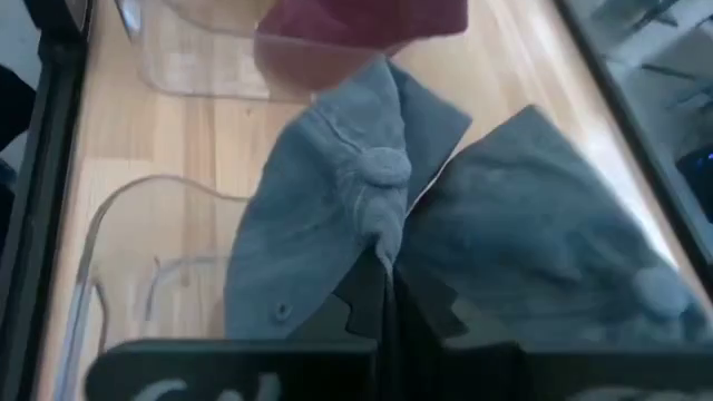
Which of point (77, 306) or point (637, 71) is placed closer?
point (77, 306)

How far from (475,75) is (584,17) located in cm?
38.6

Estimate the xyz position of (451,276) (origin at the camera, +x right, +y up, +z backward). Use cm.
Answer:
(4.0, -3.1, -15.0)

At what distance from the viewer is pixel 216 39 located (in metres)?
0.35

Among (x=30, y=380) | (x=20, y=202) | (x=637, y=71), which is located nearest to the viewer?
(x=30, y=380)

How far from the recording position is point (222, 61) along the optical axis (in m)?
0.35

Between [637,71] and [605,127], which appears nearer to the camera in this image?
[605,127]

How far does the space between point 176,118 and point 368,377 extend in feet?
1.06

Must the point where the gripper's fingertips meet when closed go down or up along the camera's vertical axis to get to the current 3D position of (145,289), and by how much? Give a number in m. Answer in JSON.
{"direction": "down", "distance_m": 0.041}

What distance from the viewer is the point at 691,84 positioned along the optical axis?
3004mm

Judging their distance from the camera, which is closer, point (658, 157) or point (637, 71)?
point (658, 157)

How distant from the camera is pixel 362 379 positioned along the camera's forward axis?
37 millimetres

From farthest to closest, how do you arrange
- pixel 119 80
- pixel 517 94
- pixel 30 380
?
pixel 517 94 > pixel 119 80 > pixel 30 380

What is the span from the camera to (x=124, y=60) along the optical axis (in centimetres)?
31.0

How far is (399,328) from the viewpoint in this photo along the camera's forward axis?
0.09 meters

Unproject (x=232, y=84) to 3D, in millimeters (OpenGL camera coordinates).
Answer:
(-117, 111, -341)

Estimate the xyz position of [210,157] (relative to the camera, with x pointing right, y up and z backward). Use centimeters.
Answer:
(-12.3, 3.7, -30.4)

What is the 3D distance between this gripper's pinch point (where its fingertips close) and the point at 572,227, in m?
0.09

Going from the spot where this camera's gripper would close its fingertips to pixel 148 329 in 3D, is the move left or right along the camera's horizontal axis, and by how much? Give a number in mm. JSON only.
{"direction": "left", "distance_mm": 148}

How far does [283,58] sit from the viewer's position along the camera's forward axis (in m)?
0.35

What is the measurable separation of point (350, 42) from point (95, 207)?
0.780ft

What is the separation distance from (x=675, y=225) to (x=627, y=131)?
0.530ft

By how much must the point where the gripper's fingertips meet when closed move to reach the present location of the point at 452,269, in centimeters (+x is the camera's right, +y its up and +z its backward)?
(3.0, -0.9, -4.2)

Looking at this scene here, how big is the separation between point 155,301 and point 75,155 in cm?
12.6

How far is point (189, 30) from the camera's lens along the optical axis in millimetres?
348

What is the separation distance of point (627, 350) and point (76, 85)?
0.37 m

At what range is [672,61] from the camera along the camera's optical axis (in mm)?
3041
